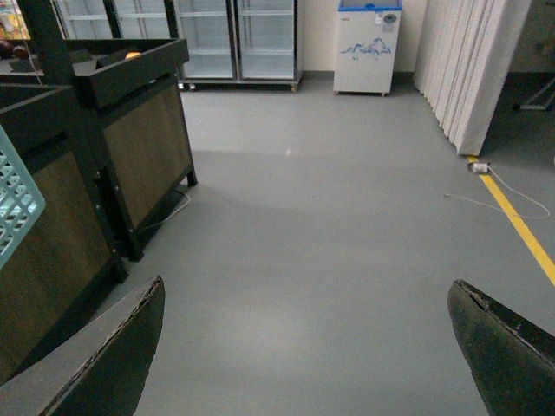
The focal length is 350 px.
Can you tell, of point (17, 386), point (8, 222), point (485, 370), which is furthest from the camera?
point (8, 222)

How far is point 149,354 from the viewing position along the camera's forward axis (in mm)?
89

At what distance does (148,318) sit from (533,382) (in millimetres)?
88

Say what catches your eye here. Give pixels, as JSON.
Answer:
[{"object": "dark wooden stand", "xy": [143, 148]}, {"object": "white freezer", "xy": [368, 48]}]

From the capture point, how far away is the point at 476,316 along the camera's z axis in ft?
0.284

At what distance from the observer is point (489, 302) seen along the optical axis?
86 mm

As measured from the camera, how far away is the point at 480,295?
8.8 cm

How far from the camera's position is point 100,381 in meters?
0.069

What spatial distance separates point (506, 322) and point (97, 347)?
9.0 cm

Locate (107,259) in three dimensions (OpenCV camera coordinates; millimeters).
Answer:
(-570, 158, 1146)

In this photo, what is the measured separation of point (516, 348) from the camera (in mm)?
75

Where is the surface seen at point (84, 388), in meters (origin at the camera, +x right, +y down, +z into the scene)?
(-0.037, 0.034, 0.065)

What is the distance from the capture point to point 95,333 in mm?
73

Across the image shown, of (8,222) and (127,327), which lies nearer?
(127,327)

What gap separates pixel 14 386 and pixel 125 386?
0.93 inches

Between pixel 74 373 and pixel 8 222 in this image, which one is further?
pixel 8 222

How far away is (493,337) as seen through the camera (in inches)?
3.19
